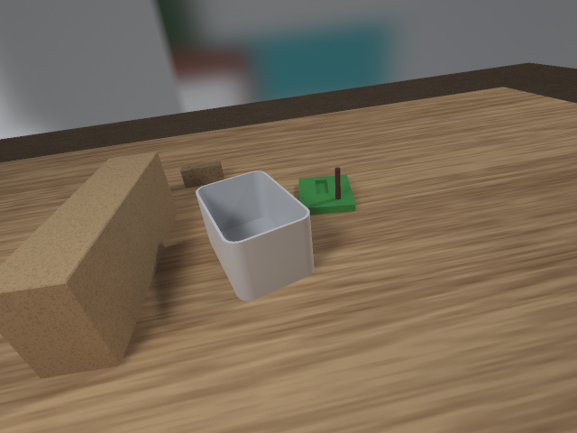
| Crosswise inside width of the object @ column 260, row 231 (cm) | 6.5 |
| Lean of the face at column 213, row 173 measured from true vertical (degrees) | 0 |
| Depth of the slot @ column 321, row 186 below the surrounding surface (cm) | 0.4 |
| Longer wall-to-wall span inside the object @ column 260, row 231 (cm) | 10.2 |
